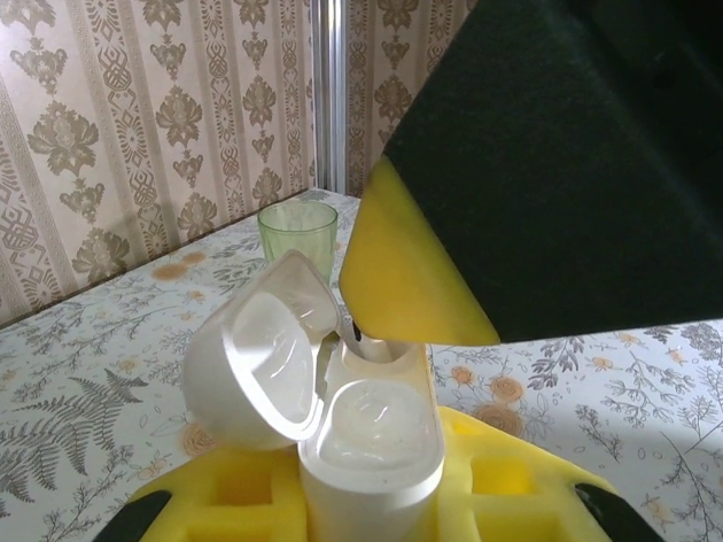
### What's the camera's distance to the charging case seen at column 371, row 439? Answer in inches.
2.6 in

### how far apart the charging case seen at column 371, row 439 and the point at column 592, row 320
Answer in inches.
1.4 in

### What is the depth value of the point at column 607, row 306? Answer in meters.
0.061 m

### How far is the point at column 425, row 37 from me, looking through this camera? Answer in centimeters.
65.5 cm

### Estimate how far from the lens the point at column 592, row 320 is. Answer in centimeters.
6.2 cm

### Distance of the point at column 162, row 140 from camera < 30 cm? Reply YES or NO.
NO

